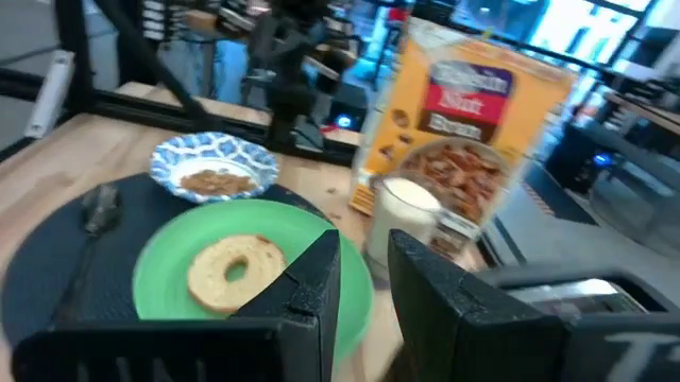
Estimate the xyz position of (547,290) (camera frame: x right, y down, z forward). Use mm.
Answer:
(165, 81, 274)

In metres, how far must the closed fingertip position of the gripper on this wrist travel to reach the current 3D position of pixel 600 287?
0.286

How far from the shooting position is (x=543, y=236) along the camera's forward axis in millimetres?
2320

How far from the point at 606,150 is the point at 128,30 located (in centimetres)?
358.5

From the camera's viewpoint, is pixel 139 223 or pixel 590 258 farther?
pixel 590 258

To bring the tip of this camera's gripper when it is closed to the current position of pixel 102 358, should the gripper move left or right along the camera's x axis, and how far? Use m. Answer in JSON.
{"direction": "left", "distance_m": 0.035}

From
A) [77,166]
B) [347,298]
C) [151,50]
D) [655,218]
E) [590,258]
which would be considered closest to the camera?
[347,298]

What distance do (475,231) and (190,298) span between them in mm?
399

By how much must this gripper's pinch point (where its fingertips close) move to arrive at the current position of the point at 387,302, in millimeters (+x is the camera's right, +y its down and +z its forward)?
(48, 127, 335)

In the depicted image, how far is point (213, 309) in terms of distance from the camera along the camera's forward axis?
348 millimetres

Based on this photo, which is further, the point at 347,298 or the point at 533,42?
the point at 533,42

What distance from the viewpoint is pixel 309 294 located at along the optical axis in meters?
0.066

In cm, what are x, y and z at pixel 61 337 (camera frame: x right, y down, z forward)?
(-2.8, 1.5, 3.4)

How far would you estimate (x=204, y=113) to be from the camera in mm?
652

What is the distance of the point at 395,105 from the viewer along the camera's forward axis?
0.505 metres

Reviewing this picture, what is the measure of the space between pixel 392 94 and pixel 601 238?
2.754m

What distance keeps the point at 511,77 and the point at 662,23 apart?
168.93 inches

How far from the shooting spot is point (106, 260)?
38.5 centimetres

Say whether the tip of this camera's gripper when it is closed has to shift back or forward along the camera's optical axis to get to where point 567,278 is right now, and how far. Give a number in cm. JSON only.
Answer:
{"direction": "forward", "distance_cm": 17.8}

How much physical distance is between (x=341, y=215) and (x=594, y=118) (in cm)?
395.1

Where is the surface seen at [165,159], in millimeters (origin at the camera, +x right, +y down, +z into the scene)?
(-268, -45, 522)

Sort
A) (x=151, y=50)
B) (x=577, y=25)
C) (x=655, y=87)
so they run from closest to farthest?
(x=151, y=50), (x=655, y=87), (x=577, y=25)

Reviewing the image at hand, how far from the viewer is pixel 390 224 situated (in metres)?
0.397

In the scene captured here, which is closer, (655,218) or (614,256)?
(614,256)

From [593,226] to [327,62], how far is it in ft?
9.738

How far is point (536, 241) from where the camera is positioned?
7.361 ft

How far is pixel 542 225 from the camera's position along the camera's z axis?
8.030 ft
